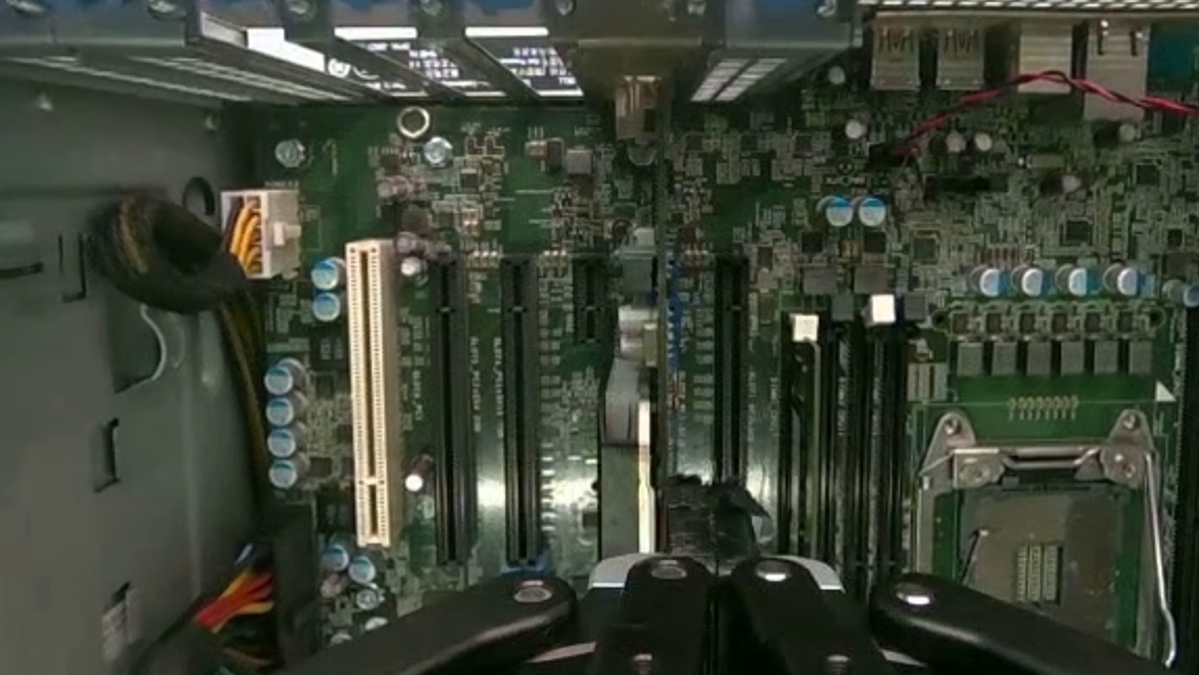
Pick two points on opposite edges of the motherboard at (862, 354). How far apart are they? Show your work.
Physical span ≈ 27.5 cm
Endpoints: (269, 345), (1186, 359)
Apparent span = sqrt((1186 - 269)^2 + (359 - 345)^2) = 917 px
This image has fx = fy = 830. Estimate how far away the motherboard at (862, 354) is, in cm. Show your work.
Depth = focal length * physical span / apparent span = 830 * 27.5 / 917 = 24.9 cm
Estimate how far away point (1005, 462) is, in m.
0.247
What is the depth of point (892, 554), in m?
0.249
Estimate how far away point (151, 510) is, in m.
0.196
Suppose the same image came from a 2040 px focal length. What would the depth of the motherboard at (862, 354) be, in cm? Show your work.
Depth = focal length * physical span / apparent span = 2040 * 27.5 / 917 = 61.2 cm
